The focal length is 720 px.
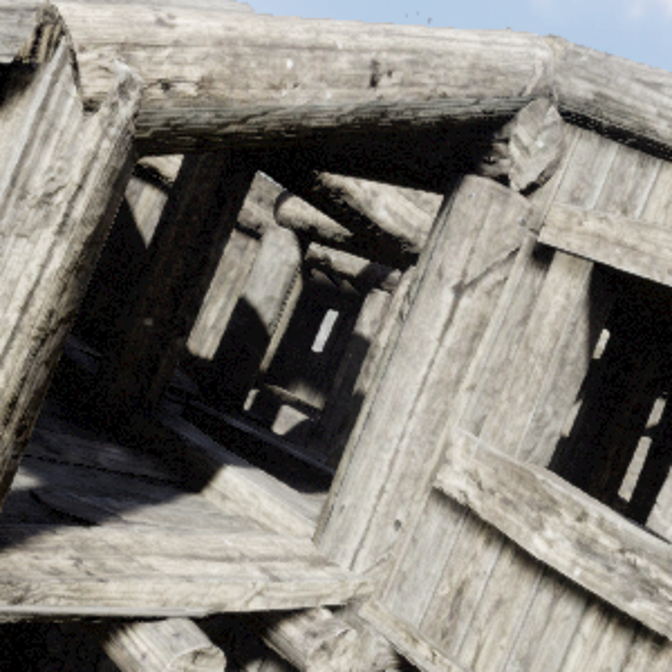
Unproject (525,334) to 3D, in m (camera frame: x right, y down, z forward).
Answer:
(0.94, 0.01, 3.51)

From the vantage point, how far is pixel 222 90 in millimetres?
2455

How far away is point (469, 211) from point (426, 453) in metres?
1.24

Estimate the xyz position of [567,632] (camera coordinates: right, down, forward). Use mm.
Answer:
(1027, 1311, 2960)

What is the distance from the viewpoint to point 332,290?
14403mm

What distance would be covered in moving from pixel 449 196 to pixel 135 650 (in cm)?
264

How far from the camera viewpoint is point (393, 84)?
2965 millimetres

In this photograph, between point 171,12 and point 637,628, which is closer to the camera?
point 171,12

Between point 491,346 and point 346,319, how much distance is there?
33.9 feet

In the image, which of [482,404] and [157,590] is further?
[482,404]

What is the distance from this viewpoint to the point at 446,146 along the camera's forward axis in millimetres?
3937

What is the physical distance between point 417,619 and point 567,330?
5.27 feet

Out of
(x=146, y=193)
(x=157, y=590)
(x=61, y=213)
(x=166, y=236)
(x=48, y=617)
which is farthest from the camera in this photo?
(x=146, y=193)

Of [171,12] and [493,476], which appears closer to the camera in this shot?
[171,12]

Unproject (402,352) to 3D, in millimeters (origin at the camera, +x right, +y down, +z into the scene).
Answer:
(350, 103, 3702)

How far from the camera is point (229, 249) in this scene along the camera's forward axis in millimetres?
11224

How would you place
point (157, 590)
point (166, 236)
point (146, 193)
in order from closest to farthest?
1. point (157, 590)
2. point (166, 236)
3. point (146, 193)

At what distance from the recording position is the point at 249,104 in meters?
2.54

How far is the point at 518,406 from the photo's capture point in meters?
3.42

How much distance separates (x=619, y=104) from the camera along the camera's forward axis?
353cm

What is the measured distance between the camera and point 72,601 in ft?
7.92

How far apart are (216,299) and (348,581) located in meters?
8.26

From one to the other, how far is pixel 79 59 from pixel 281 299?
666 centimetres
